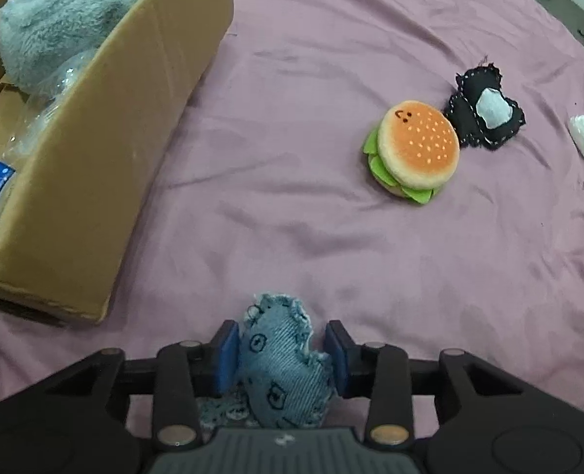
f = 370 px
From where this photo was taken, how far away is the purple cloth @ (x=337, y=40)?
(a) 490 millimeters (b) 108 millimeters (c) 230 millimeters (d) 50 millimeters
c
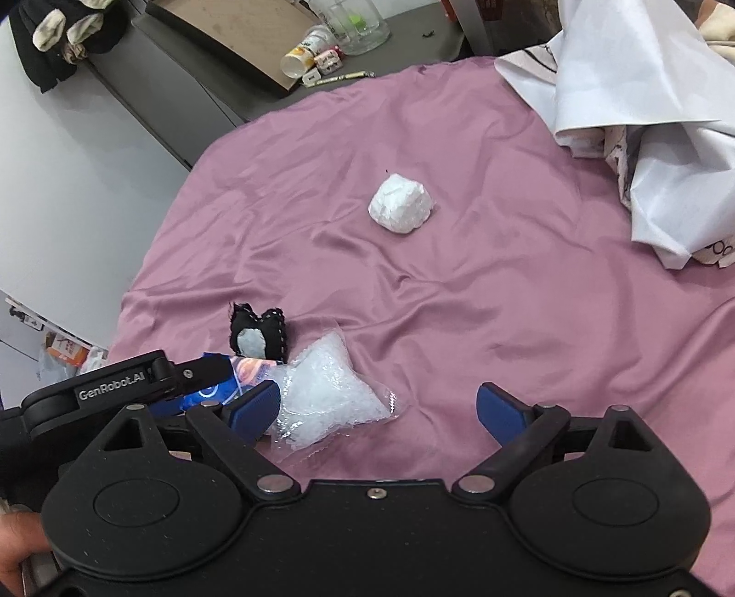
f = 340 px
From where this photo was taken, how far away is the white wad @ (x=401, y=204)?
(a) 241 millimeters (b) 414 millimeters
a
